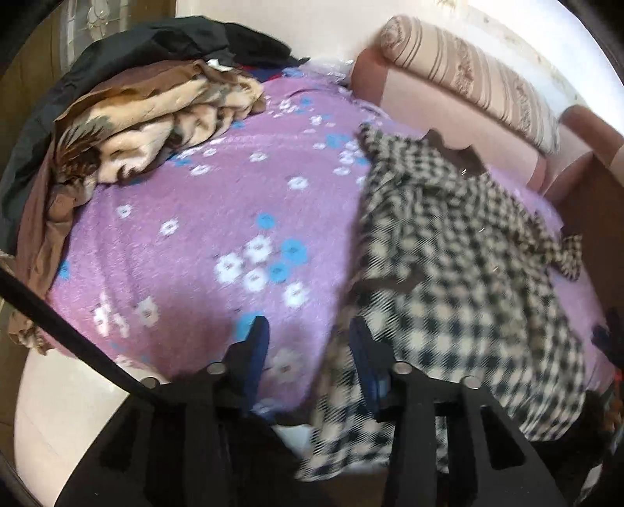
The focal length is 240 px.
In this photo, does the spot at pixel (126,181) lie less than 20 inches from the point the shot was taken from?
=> yes
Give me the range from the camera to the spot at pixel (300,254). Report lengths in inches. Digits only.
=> 8.5
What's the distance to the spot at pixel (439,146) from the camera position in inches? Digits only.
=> 17.6
